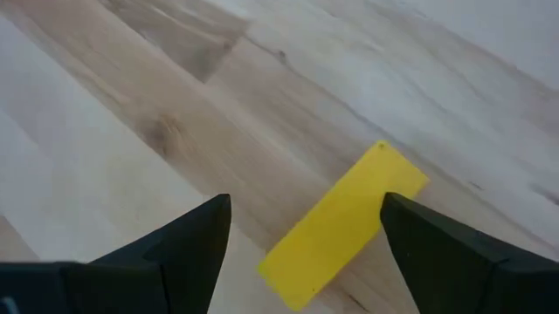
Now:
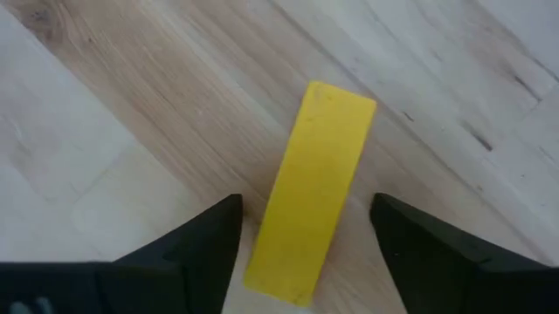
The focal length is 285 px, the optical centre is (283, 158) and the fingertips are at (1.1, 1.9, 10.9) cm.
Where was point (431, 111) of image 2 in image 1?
[499, 179]
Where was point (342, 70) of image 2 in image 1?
[406, 148]
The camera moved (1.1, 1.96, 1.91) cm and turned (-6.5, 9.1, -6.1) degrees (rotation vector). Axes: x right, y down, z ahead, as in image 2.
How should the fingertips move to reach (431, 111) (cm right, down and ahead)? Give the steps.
Same point in image 1: (499, 179)
Lens distortion: small
Corrected for the turn = (499, 179) rotated by (6.5, -9.1, 6.1) degrees = (433, 164)
Shift in y = 164 - 111 = 53 px
Pixels from centre = 164 - 158 = 6 px
Depth = (focal length * move down - pixels from centre * move ahead) / shift = (285 * 1.96 - 6 * 1.91) / 53 = (558.6 - 11.46) / 53 = 547.14 / 53 = 10.3 cm
Right of the camera = (x - centre x) * depth / focal length = (431 - 283) * 10.3 / 285 = 5.3 cm
Down from the camera = (y - centre y) * depth / focal length = (111 - 158) * 10.3 / 285 = -1.7 cm
From the fingertips = (right, down, depth) - fingertips = (5.3, -1.7, 10.3) - (1.1, 1.9, 10.9) = (4.2, -3.6, -0.6) cm
Between the fingers? no
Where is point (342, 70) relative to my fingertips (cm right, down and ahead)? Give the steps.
Same point in image 1: (406, 148)
Lens distortion: small
Corrected for the turn = (406, 148) rotated by (6.5, -9.1, 6.1) degrees = (358, 127)
Shift in y = 127 - 70 = 57 px
Pixels from centre = 127 - 158 = -31 px
Depth = (focal length * move down - pixels from centre * move ahead) / shift = (285 * 1.96 - (-31) * 1.91) / 57 = (558.6 - (-59.21)) / 57 = 617.81 / 57 = 10.8 cm
Right of the camera = (x - centre x) * depth / focal length = (342 - 283) * 10.8 / 285 = 2.2 cm
Down from the camera = (y - centre y) * depth / focal length = (70 - 158) * 10.8 / 285 = -3.3 cm
From the fingertips = (right, down, depth) - fingertips = (2.2, -3.3, 10.8) - (1.1, 1.9, 10.9) = (1.1, -5.2, -0.1) cm
Between the fingers? no
